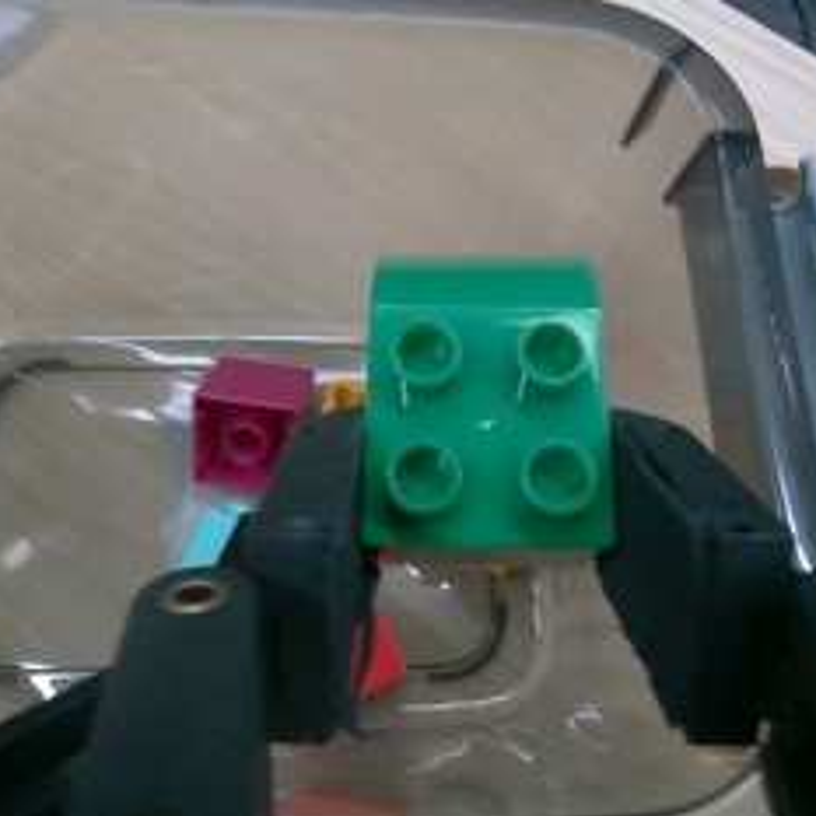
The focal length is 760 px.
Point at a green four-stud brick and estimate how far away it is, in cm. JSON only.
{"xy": [485, 411], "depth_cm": 9.6}
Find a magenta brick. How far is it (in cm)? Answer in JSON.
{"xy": [250, 429], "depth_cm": 23.4}
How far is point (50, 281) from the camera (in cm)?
26.5
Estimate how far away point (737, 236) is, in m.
0.146
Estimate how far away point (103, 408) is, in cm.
25.7
